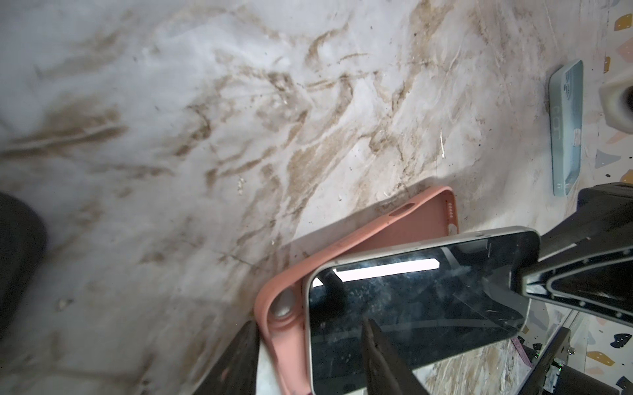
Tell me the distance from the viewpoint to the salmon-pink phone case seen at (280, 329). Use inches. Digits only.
4.0
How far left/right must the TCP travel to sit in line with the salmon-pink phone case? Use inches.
left by 0.5
